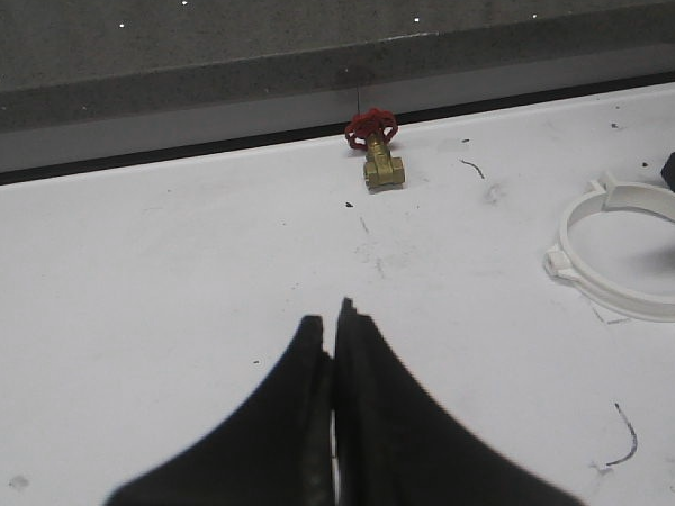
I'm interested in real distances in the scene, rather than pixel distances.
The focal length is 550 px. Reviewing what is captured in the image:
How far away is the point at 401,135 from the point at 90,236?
1.011 ft

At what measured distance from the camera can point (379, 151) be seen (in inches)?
19.59

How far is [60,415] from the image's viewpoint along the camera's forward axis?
363 mm

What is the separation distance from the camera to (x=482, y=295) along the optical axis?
0.407 meters

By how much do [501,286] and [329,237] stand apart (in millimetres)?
143

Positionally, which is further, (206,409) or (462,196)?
(462,196)

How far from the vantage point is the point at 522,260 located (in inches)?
16.86

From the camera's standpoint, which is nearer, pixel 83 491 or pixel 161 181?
pixel 83 491

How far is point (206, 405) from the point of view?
36.1 centimetres

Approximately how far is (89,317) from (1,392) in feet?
0.239

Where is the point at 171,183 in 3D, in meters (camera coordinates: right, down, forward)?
(-0.159, -0.066, 0.528)

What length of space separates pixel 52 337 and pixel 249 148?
0.836 ft

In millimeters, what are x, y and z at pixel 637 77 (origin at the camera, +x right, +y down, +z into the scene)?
(319, -187, 582)

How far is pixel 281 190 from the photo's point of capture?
51.0 cm

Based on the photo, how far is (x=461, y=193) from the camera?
48.8 cm

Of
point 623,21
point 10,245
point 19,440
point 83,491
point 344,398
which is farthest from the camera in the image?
point 623,21

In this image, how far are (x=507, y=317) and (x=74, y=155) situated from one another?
0.433m

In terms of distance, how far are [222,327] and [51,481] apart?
0.136m

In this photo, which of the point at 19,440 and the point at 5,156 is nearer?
the point at 19,440

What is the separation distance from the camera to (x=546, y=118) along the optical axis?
56.1 centimetres

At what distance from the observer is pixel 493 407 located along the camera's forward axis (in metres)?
0.345

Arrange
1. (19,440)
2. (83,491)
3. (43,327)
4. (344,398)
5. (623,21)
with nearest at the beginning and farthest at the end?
(344,398) < (83,491) < (19,440) < (43,327) < (623,21)

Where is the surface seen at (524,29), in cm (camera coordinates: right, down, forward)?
(17.6, -21.0, 51.2)
